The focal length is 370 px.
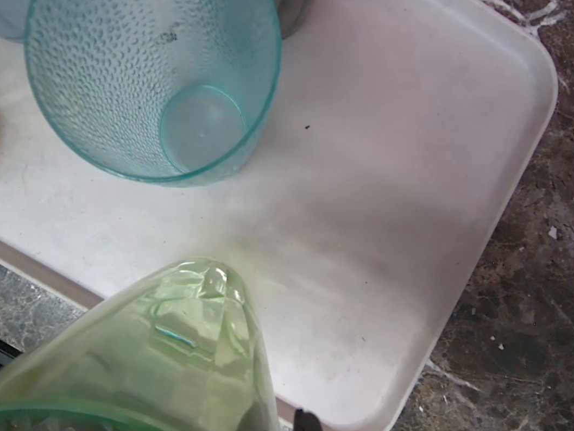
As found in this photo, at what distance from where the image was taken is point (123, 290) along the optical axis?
22.1 centimetres

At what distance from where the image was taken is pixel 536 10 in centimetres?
25.3

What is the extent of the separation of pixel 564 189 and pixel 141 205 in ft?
0.909

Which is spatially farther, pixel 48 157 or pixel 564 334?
pixel 564 334

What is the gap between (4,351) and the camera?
221mm

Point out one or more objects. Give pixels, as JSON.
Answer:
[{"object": "tall green tumbler", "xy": [149, 384]}]

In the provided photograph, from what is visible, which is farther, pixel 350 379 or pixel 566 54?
pixel 566 54

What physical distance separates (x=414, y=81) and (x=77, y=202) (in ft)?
0.733

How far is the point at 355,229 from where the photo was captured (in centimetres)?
23.6

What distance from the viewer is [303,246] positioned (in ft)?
0.764

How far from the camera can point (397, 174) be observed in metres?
0.239

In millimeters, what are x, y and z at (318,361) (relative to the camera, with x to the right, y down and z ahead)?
(19, 87, 233)

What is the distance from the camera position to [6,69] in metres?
0.217

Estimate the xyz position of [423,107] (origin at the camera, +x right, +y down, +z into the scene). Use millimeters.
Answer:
(87, -64, 241)

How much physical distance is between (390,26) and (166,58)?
0.143 m

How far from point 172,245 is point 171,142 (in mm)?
60

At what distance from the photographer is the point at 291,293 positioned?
0.232 meters
